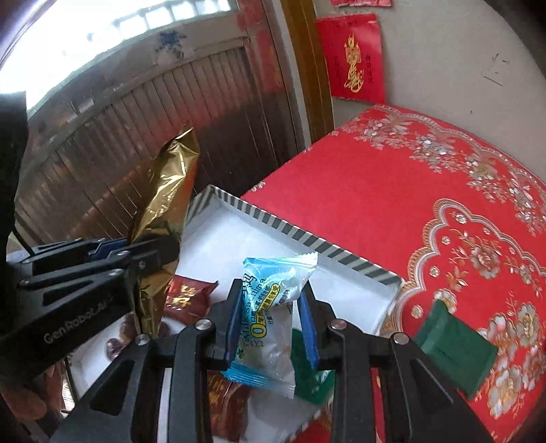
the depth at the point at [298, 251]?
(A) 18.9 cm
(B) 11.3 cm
A
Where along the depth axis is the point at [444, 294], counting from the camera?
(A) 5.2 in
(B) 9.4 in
A
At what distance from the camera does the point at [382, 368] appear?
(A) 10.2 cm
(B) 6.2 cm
B
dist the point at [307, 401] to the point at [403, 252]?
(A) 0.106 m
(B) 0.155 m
B
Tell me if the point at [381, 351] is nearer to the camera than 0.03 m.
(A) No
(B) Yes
A
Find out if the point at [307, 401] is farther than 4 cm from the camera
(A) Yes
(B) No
A
